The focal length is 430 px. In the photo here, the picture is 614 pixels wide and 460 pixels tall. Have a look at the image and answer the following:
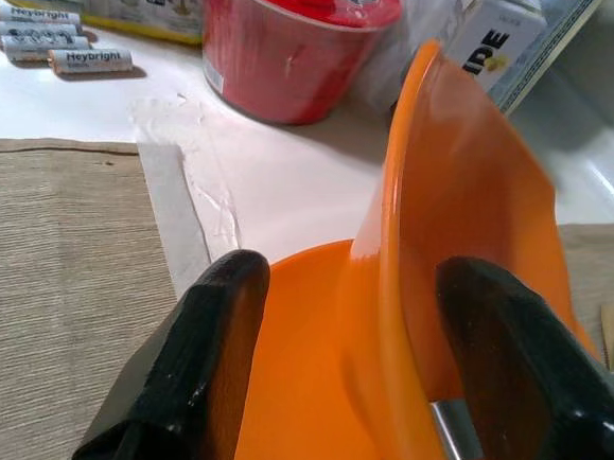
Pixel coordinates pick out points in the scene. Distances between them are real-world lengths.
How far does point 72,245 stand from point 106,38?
6.97 inches

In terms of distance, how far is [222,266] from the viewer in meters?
0.092

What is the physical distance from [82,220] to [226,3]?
144mm

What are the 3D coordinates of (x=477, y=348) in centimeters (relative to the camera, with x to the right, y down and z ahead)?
(3.3, 2.3, 8.3)

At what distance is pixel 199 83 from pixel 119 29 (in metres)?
0.071

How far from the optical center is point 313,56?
0.261m

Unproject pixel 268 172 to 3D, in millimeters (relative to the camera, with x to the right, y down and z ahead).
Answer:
(-24, -37, 274)

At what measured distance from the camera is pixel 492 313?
0.076 m

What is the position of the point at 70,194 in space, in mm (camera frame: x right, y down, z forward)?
(-119, -18, 218)

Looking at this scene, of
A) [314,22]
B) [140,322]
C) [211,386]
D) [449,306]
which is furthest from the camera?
[314,22]

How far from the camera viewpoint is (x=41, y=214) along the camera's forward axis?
207mm

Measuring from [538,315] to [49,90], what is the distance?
0.938 feet

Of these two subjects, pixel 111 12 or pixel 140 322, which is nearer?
pixel 140 322

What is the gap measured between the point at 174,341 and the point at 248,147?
22.8cm

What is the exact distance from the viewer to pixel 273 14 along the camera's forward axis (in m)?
0.239

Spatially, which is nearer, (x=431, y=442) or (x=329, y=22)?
(x=431, y=442)

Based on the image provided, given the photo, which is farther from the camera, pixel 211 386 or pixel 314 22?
pixel 314 22

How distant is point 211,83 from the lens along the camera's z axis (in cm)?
30.2

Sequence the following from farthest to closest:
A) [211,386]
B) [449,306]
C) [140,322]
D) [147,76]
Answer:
[147,76]
[140,322]
[449,306]
[211,386]

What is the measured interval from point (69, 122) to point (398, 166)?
222 mm

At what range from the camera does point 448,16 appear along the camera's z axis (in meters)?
0.258

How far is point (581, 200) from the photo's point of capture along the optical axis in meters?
0.366

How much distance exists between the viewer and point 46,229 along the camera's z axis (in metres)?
0.203
